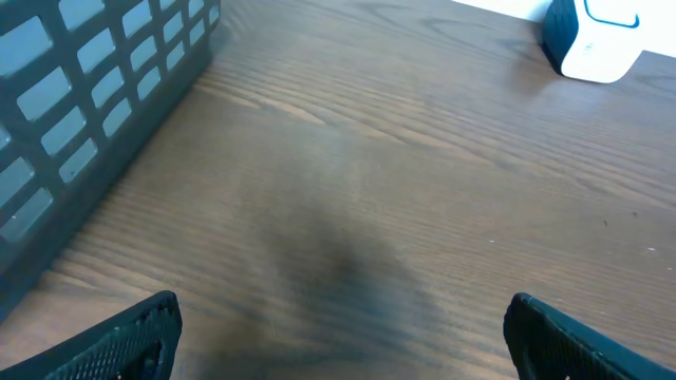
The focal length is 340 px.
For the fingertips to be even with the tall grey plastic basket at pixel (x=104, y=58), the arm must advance 0.113 m.
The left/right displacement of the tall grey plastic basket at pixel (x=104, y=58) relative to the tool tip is 0.119 m left.
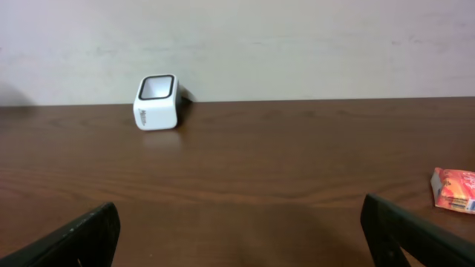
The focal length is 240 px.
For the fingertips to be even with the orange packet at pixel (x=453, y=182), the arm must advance 0.169 m.
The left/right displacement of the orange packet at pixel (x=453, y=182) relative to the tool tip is 0.264 m right.
